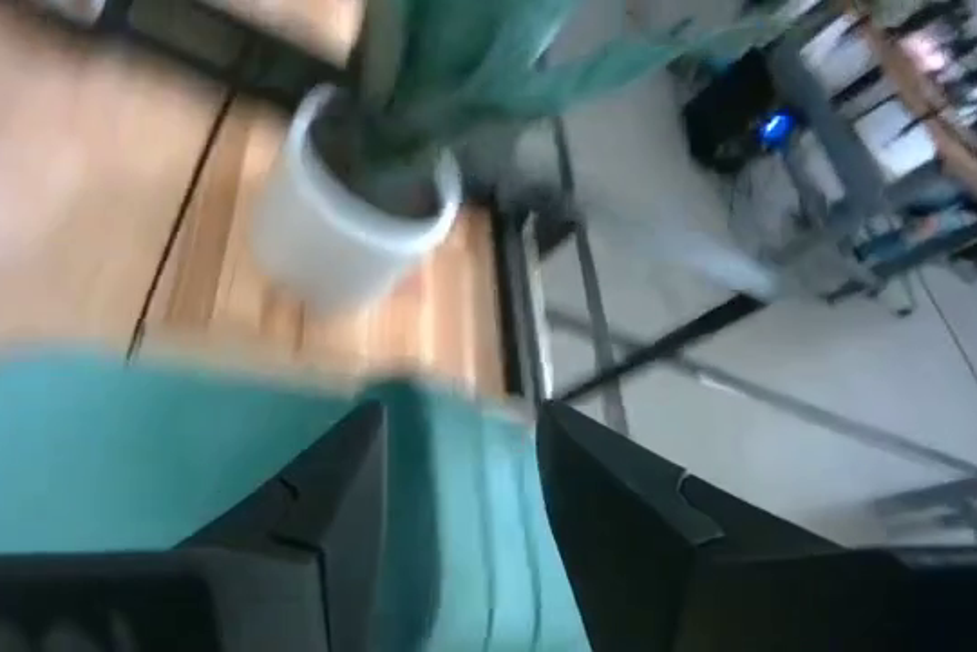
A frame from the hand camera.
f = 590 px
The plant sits 0.219m from the camera.
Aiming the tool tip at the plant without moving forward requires 0.000m to the left and 0.064m up.
